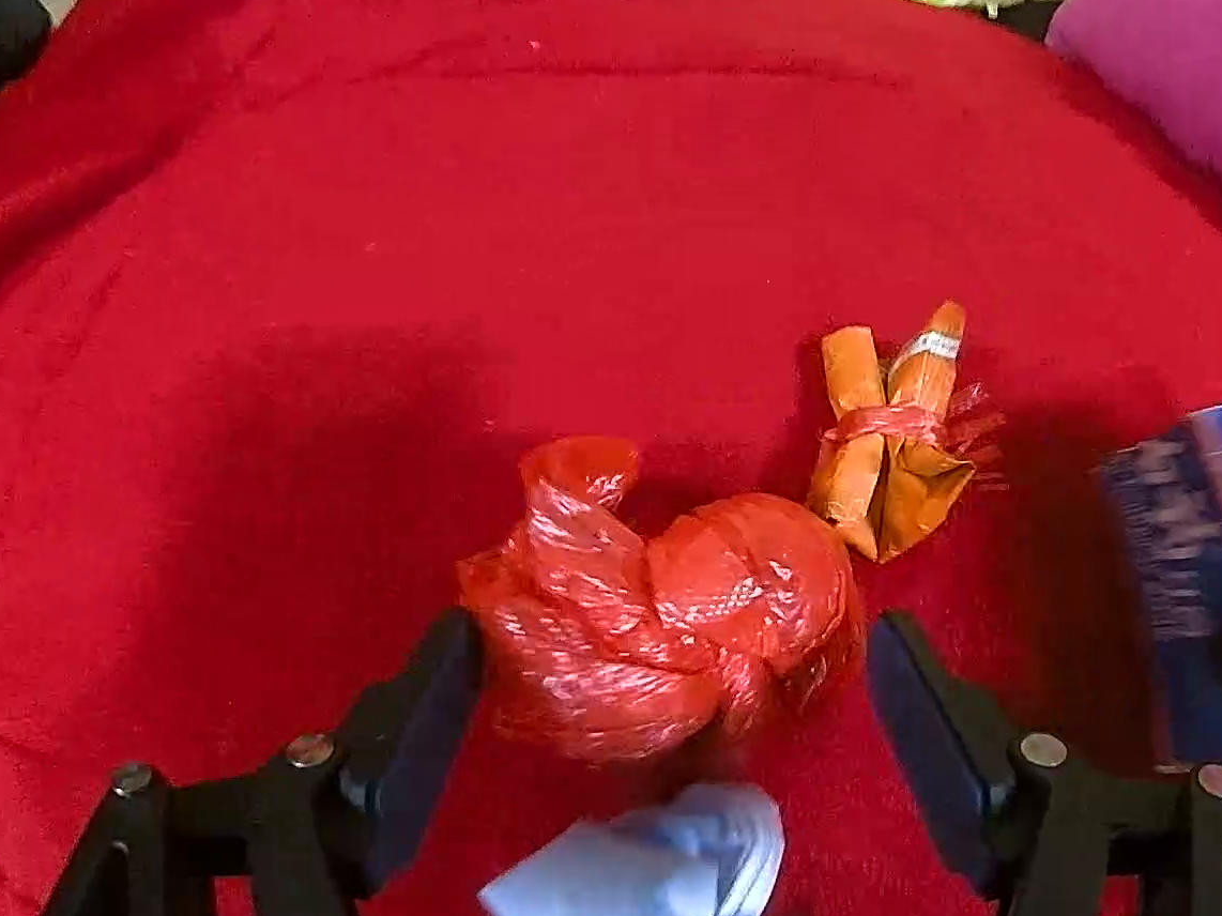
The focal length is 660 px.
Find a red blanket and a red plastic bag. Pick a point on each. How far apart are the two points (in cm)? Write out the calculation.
Red blanket: at (448, 166), depth: about 22.8 cm
Red plastic bag: at (627, 643), depth: about 10.7 cm
Offset across the image: about 16.2 cm
Depth offset = 22.8 - 10.7 = 12.1 cm
Straight-line distance = sqrt(offset across the image^2 + depth offset^2) = sqrt(16.2^2 + 12.1^2) = 20.2 cm
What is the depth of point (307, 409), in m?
0.17
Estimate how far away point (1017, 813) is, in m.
0.06
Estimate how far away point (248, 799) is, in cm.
6.3
